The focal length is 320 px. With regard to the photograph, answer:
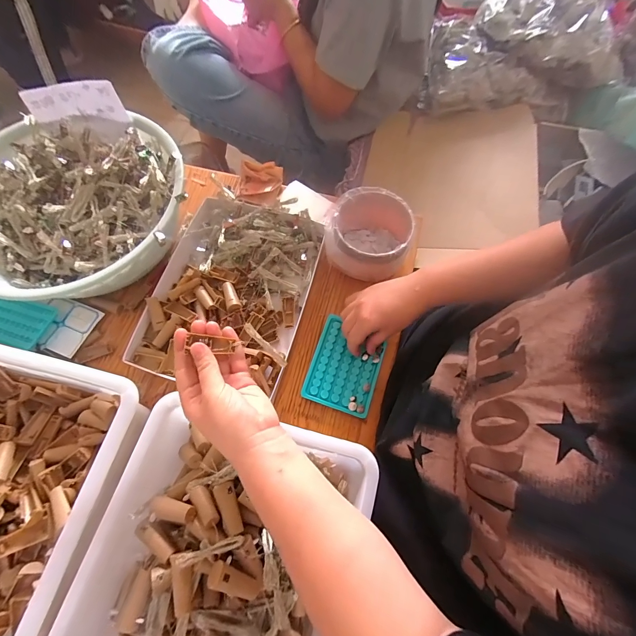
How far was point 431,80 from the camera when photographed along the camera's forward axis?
2.460 feet

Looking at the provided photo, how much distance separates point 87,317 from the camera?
48.9cm

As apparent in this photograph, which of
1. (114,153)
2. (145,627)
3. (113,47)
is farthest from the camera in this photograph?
(113,47)

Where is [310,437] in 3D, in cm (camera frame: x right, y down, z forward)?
(-0.8, 13.1, 35.3)

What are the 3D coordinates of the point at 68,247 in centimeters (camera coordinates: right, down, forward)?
(-34.5, -9.7, 44.6)

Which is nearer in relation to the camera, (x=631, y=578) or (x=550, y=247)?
(x=631, y=578)

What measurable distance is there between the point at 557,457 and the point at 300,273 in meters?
0.392

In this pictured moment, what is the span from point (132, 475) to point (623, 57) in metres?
1.143

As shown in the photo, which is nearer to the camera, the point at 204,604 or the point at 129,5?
the point at 204,604

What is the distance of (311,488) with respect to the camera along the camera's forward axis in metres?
0.283

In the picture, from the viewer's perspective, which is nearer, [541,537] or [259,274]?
[541,537]

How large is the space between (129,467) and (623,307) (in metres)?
0.453

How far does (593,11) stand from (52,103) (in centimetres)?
105.4

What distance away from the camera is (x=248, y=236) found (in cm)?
49.8

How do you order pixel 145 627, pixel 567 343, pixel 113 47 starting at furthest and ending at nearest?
pixel 113 47, pixel 145 627, pixel 567 343

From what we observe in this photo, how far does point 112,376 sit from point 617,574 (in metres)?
0.431

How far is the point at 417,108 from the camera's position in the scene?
30.28 inches

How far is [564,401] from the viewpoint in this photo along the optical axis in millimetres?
218

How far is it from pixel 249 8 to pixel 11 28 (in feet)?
3.493

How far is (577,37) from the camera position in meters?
0.677

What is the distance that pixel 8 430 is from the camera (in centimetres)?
37.2

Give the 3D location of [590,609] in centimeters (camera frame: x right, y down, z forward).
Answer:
(13.9, 14.9, 16.5)

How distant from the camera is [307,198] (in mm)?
602
